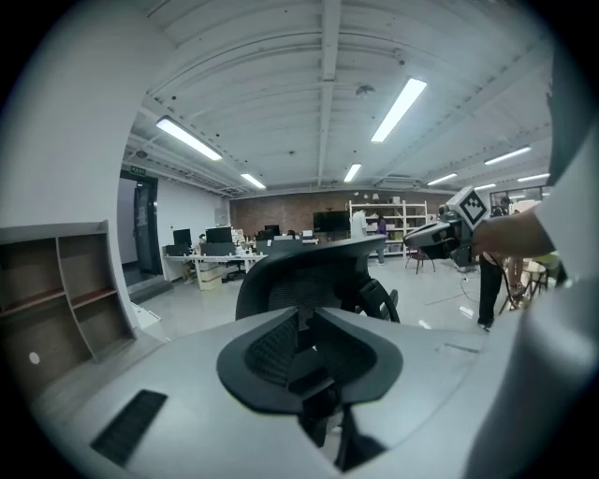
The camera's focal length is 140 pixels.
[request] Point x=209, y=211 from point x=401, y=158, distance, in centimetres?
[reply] 612.7
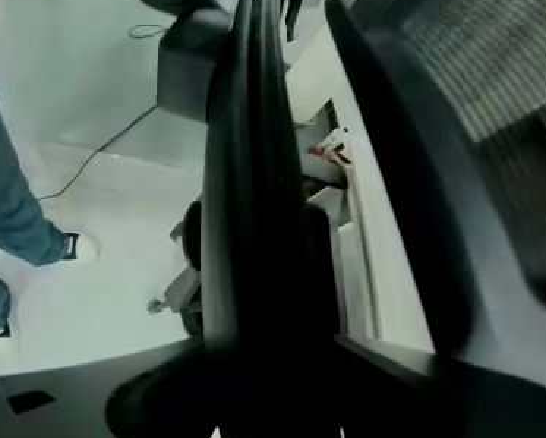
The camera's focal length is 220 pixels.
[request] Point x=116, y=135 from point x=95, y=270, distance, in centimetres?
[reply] 55.9
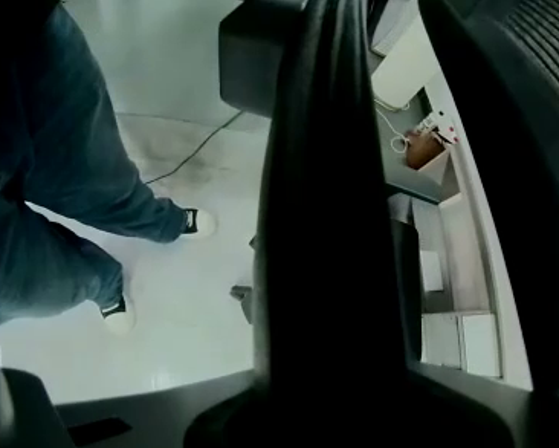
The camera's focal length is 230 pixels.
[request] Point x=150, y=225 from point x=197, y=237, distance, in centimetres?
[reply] 24.0
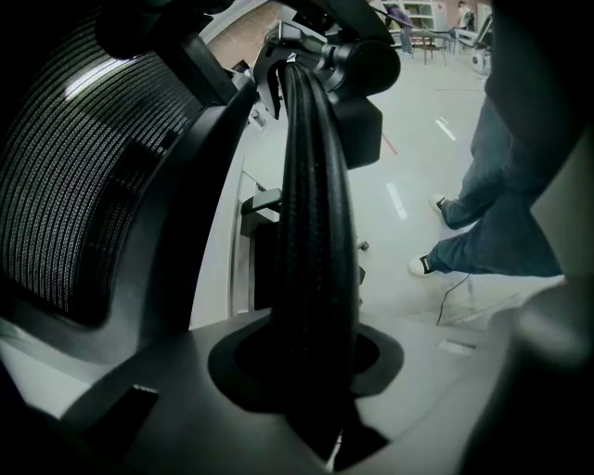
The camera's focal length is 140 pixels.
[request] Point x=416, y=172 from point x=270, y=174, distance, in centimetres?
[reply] 162.6
